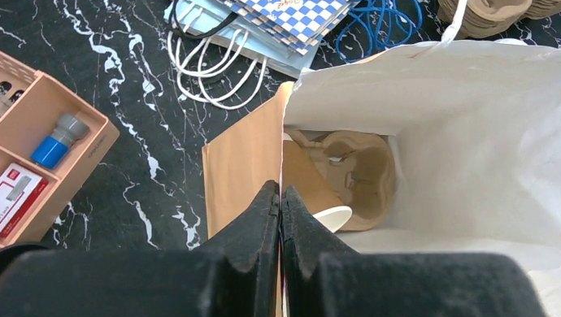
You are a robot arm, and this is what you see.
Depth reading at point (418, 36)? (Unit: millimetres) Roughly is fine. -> 533 millimeters
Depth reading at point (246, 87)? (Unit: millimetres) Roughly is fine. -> 474 millimeters
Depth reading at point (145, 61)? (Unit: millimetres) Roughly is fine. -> 473 millimeters
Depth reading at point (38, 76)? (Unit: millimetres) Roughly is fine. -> 357 millimeters
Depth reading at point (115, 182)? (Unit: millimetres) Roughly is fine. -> 422 millimeters
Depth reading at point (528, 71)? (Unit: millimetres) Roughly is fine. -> 201 millimeters
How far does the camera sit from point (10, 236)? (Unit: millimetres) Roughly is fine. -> 359 millimeters
